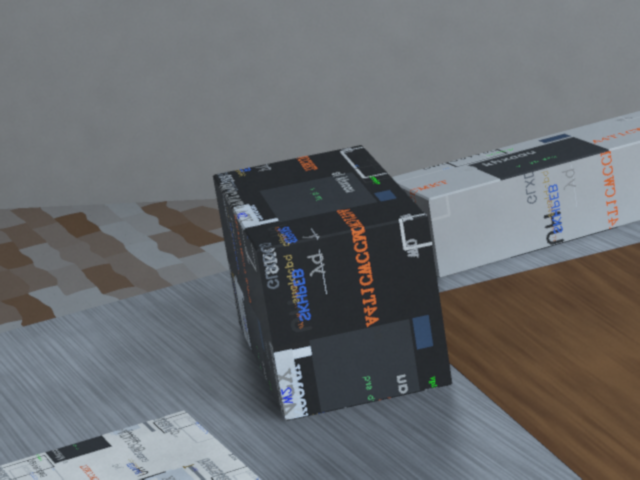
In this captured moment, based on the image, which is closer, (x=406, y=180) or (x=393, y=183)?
(x=393, y=183)

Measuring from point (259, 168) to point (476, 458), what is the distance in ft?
0.668

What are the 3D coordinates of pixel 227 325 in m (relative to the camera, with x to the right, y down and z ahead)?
(-0.041, 0.038, 0.913)

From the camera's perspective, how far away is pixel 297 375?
79.0 centimetres

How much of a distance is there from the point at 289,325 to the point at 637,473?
15.4 centimetres

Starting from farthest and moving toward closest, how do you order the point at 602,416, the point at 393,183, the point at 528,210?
the point at 528,210 > the point at 393,183 > the point at 602,416

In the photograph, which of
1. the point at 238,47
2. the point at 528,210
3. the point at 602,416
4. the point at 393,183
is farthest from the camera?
the point at 238,47

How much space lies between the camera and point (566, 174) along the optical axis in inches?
37.06

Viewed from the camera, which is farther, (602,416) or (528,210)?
(528,210)

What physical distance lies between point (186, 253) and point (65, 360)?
2518 millimetres

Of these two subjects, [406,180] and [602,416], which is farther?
[406,180]

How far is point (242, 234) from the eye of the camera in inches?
31.98

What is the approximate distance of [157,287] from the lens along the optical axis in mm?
3267

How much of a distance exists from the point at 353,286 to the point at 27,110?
3.058 metres

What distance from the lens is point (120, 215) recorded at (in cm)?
370.2

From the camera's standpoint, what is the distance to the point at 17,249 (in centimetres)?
359.7

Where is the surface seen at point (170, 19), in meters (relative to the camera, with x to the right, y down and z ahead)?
(-0.264, -0.390, 3.620)

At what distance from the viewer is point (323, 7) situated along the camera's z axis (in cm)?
351.3

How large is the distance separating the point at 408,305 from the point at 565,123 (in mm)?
2680

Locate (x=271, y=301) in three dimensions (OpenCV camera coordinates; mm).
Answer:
(-18, 23, 780)

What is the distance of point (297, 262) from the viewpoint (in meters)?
0.778

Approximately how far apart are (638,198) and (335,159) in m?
0.164

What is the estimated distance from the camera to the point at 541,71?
11.217 feet
